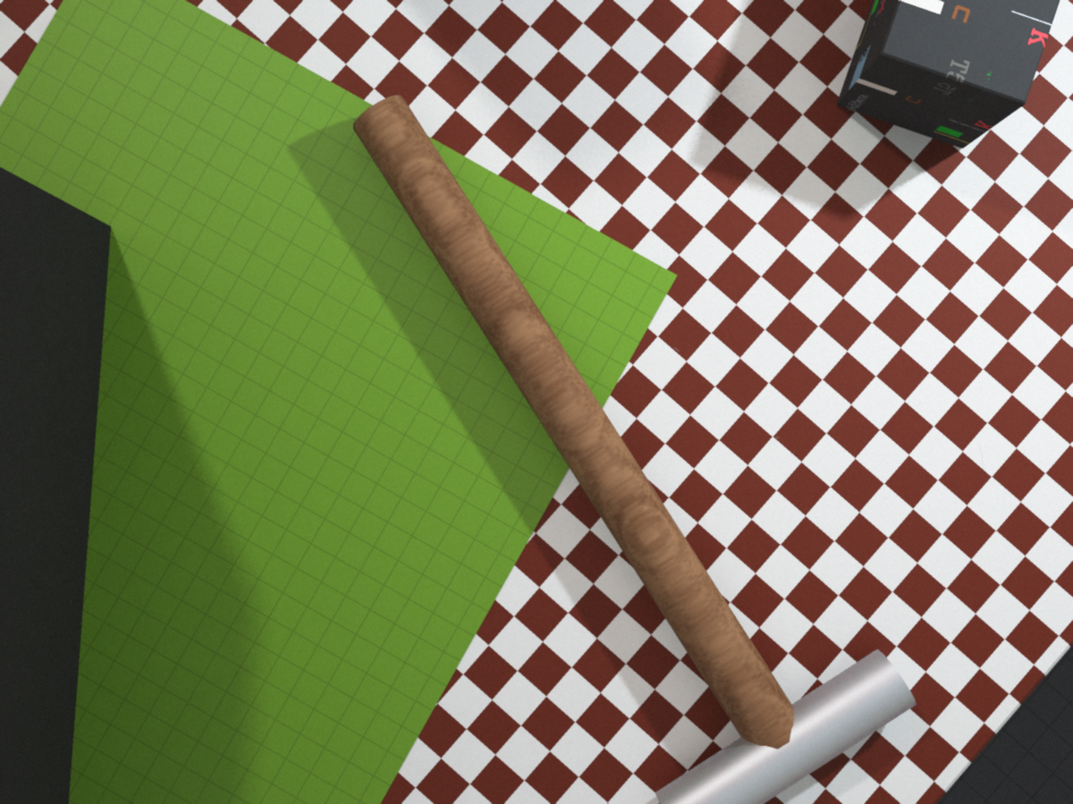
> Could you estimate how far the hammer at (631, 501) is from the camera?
About 497 millimeters.
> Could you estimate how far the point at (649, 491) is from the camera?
About 502 millimeters.
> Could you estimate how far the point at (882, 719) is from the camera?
About 495 millimeters.
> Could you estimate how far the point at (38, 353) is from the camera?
About 458 millimeters.
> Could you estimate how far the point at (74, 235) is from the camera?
About 487 millimeters.
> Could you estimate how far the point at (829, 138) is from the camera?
About 530 millimeters.
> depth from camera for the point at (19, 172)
About 528 millimeters.
